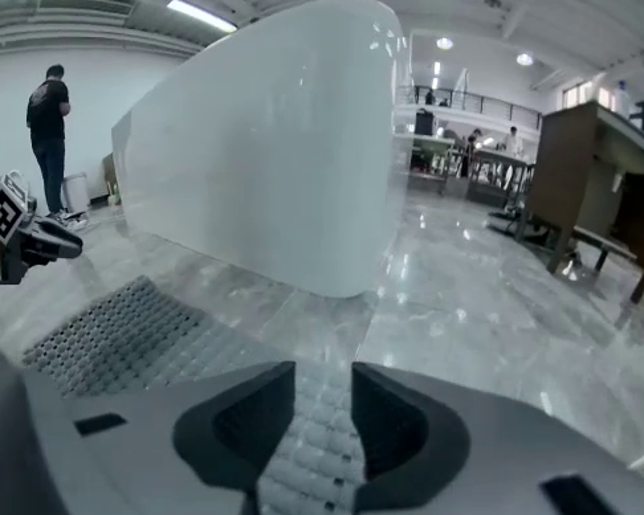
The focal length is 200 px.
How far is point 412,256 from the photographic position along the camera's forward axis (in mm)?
627

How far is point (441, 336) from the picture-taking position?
0.32 m

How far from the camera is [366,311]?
379mm

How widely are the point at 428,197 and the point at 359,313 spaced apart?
227.4cm

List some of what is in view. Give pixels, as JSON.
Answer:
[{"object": "mat", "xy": [126, 323]}, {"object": "brown wooden table", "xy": [602, 186]}, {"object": "person", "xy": [47, 138]}]

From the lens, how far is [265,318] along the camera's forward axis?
1.147 feet

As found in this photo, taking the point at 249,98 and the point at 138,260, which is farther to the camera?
the point at 138,260

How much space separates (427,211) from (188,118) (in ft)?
4.96

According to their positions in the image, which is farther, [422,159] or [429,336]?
[422,159]

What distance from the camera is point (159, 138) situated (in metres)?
0.47

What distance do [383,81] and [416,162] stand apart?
3188 millimetres

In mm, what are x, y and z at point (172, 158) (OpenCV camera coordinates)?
(-424, -284, 466)

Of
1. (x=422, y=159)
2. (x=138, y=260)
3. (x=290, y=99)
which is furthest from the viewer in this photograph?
(x=422, y=159)

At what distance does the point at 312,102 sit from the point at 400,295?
41.3 centimetres

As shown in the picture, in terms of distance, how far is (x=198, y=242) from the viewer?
0.54 m

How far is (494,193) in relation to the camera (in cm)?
233.0

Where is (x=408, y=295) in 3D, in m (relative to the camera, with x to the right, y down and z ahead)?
(0.197, 0.087, 0.430)

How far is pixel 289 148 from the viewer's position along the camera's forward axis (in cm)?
31.4
